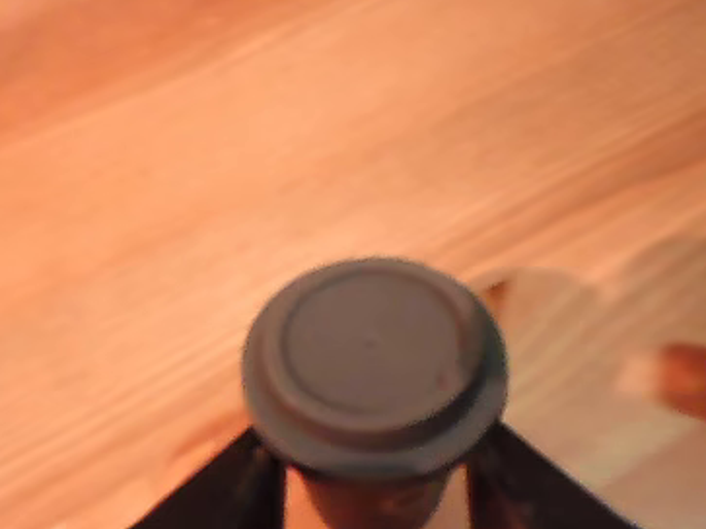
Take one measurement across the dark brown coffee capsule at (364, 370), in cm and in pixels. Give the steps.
True span ≈ 3.7 cm
Opposite edges: (242, 370), (506, 370)
Apparent span = 506 − 242 = 264 px
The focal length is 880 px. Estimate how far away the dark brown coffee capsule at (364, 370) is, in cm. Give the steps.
Depth = focal length × true span ÷ apparent span = 880 × 3.7 ÷ 264 = 12.3 cm
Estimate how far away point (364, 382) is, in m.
0.117
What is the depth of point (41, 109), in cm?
21.9
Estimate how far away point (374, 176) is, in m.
0.208
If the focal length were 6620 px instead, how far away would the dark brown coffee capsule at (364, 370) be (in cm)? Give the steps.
Depth = focal length × true span ÷ apparent span = 6620 × 3.7 ÷ 264 = 92.8 cm
